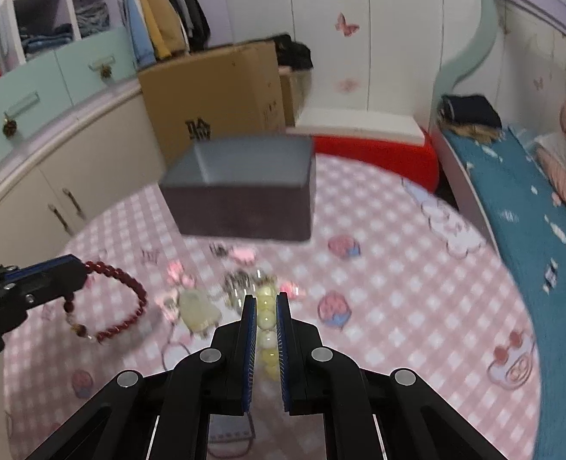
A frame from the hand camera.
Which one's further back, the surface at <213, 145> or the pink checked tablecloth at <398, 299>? The surface at <213, 145>
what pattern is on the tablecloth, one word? Checked
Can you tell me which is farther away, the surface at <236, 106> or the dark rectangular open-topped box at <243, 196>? The surface at <236, 106>
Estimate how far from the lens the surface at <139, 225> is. Around 11.8 inches
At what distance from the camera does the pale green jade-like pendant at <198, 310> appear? Around 8.0 inches
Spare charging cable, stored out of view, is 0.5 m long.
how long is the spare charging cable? The spare charging cable is 0.5 m long.
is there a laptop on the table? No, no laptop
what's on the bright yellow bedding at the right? The bedding at the right is blue, not yellow, with small pale and dark motifs on it.
